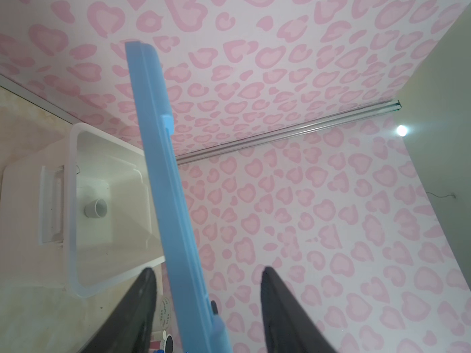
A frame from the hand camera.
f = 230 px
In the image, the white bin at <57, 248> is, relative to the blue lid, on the left.
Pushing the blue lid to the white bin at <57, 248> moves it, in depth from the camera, farther
